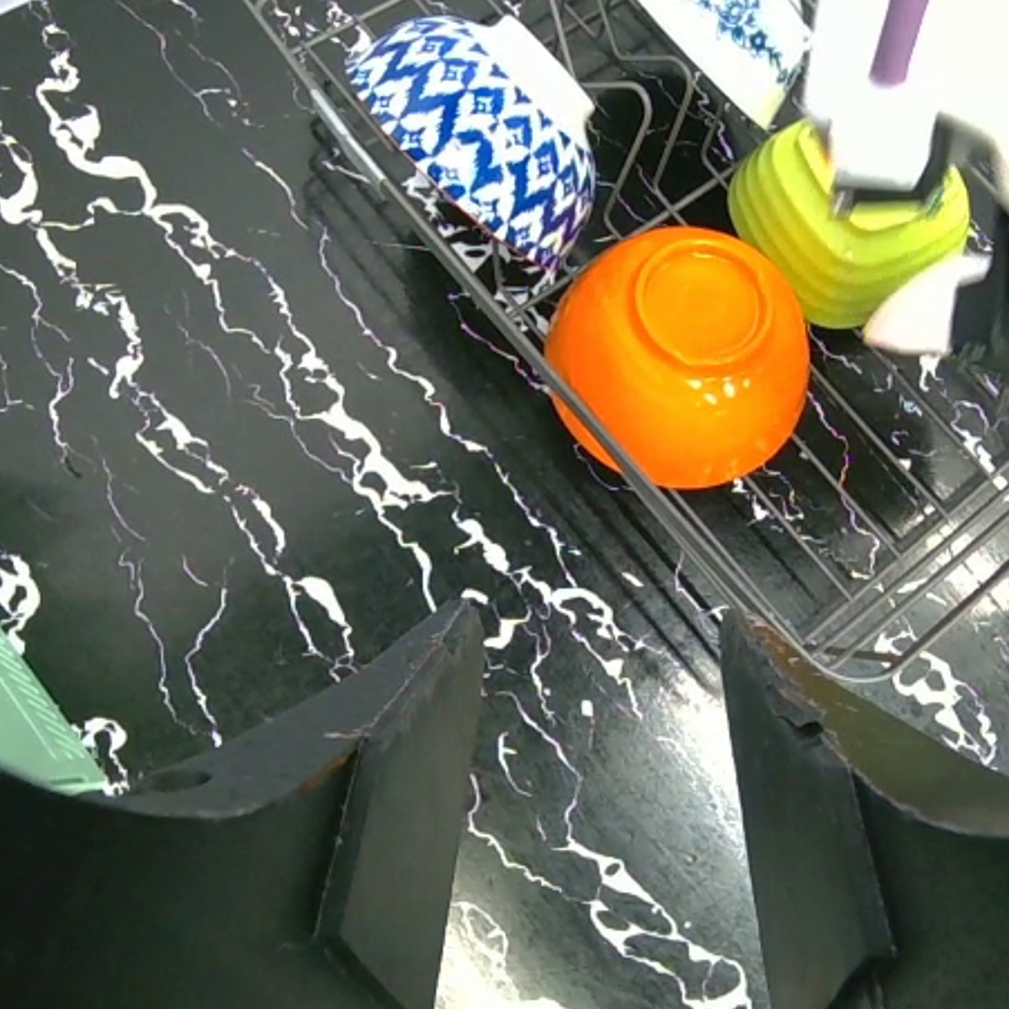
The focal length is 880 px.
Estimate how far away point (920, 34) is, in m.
0.173
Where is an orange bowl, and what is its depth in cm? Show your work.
Pixel: (681, 334)
Edge pixels: (608, 252), (778, 451)
Apparent span = √((778 - 608)² + (451 - 252)²) = 262 px
True span ≈ 10.8 cm
Distance = focal length · true span / apparent span = 880 · 10.8 / 262 = 36.3 cm
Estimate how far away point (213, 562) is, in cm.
37.2
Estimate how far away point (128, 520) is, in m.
0.373
